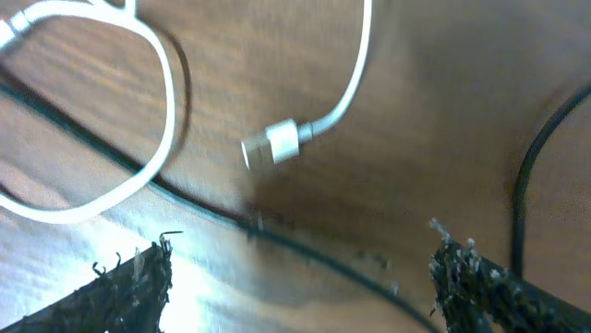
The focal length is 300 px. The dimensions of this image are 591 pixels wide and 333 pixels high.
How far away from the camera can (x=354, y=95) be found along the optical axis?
15.1 centimetres

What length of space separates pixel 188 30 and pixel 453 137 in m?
0.144

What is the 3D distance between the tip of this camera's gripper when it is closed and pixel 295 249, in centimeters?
5.1

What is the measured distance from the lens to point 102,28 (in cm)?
14.8

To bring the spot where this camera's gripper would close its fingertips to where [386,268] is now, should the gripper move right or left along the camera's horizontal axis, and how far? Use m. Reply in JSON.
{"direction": "right", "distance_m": 0.046}

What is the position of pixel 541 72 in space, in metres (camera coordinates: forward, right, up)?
(0.156, 0.131, 0.049)

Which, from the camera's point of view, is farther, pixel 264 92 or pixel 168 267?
pixel 264 92

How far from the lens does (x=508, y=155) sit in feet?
0.500

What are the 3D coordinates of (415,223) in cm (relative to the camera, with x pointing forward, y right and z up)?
(14.8, 6.1, -2.9)

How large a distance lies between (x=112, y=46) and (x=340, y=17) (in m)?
0.115

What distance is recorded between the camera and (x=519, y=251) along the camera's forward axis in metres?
0.149

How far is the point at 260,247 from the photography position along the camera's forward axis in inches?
5.69

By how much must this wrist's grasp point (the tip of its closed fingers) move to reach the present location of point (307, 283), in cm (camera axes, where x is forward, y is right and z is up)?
(5.0, 0.8, -2.2)

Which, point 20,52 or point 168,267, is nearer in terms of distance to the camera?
point 168,267

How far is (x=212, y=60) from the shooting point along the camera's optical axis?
0.149 meters

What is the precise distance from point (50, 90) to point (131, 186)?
0.203 feet

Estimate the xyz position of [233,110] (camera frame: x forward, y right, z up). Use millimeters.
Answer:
(148, -29, 27)

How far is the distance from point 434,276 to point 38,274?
6.70 inches

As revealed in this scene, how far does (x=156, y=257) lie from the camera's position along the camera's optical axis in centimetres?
9.0

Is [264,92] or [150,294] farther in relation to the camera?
[264,92]

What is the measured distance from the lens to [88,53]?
0.147m

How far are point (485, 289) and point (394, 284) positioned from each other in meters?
0.085

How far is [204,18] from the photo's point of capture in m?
0.150

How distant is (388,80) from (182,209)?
0.396 feet

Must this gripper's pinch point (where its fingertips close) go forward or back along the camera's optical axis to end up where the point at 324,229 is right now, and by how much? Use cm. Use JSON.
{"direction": "forward", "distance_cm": 5.1}
